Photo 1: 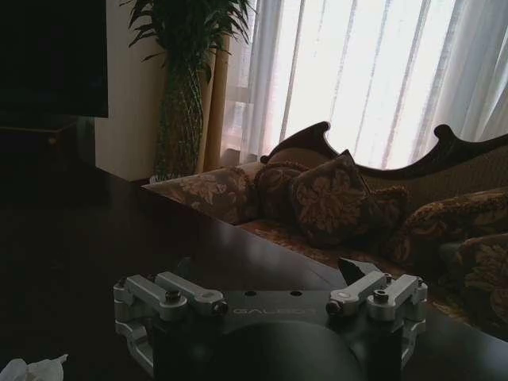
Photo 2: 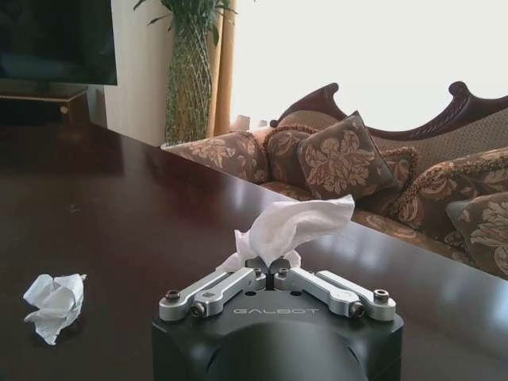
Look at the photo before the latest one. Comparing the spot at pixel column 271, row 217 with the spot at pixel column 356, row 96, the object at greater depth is the spot at pixel column 356, row 96.
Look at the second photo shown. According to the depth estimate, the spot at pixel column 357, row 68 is 2.04 meters from the camera.
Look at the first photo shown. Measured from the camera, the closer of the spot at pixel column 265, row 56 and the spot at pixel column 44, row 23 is the spot at pixel column 44, row 23.
